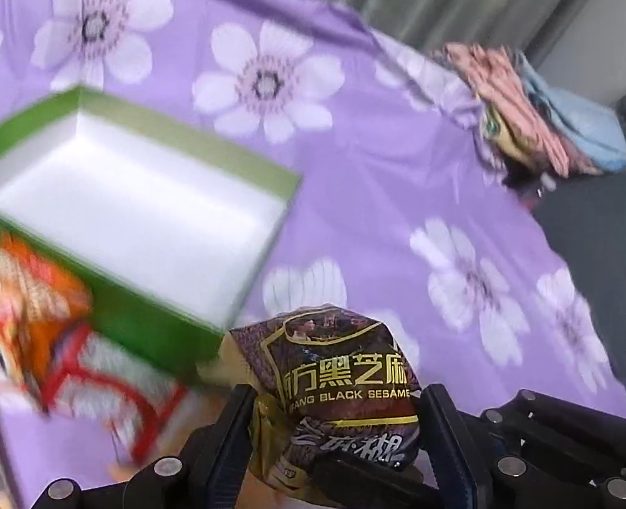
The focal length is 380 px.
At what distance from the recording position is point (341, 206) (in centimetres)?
47.3

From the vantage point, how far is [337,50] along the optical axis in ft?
1.92

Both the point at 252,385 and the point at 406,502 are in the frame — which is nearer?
the point at 406,502

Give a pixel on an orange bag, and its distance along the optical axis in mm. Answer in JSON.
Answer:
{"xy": [33, 292], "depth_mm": 174}

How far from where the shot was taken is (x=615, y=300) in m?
0.59

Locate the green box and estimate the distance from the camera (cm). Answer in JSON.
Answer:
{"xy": [115, 298], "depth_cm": 19.7}

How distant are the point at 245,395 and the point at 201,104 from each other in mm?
522

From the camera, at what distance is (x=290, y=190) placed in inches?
14.15

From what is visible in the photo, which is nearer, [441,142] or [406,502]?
[406,502]

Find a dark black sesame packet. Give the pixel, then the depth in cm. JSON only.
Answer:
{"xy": [346, 371], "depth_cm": 10.7}

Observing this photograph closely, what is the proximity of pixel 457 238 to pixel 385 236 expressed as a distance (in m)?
0.18

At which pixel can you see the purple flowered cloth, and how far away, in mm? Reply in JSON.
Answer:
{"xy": [407, 167], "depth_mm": 635}

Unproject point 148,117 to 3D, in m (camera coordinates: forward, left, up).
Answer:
(0.338, 0.163, 0.137)

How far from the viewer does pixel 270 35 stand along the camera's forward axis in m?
0.54

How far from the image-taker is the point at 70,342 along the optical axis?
8.22 inches

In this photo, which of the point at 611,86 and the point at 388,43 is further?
the point at 611,86

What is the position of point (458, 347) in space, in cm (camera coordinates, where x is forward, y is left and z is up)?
(38.1, -15.5, -9.7)

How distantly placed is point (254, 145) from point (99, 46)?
0.30 m

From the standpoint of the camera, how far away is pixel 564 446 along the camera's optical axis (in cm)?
10.8

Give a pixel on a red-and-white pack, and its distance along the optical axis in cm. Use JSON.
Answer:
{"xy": [115, 383], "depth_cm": 19.7}

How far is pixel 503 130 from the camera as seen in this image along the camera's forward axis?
0.68 m

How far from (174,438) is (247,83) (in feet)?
1.70
